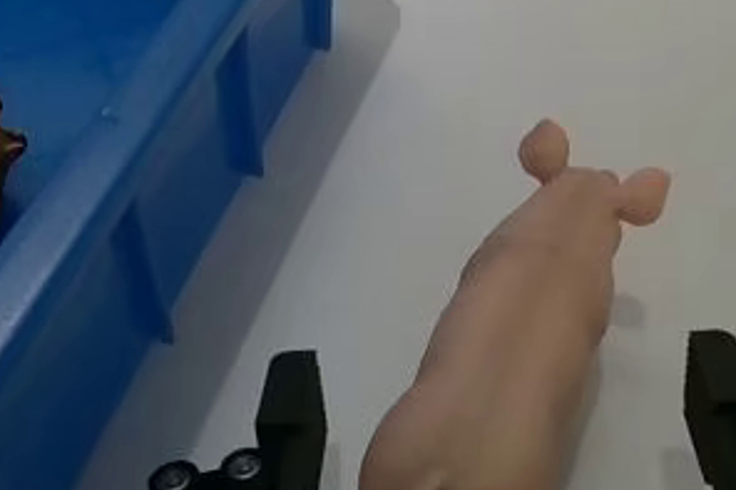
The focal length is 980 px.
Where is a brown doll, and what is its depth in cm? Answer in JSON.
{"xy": [466, 461], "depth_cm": 14.8}
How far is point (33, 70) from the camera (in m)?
0.25
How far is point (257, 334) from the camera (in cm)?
21.0
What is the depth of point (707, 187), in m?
0.26
